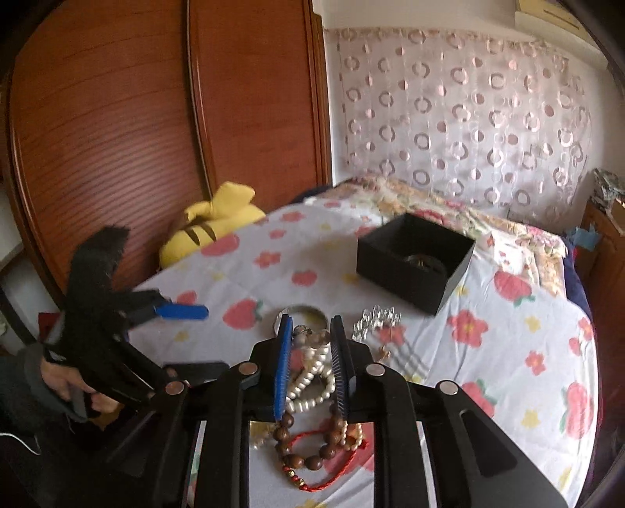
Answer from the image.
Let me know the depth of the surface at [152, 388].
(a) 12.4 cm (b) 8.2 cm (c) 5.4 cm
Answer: (a) 12.4 cm
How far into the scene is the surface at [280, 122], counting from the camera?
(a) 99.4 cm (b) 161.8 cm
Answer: (a) 99.4 cm
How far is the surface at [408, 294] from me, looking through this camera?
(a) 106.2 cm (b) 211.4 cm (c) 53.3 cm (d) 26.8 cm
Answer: (d) 26.8 cm
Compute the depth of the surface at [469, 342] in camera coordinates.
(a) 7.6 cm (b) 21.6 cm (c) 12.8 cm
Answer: (b) 21.6 cm
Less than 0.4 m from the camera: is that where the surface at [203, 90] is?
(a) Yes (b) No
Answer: (b) No
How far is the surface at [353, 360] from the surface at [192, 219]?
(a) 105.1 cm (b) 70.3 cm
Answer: (b) 70.3 cm
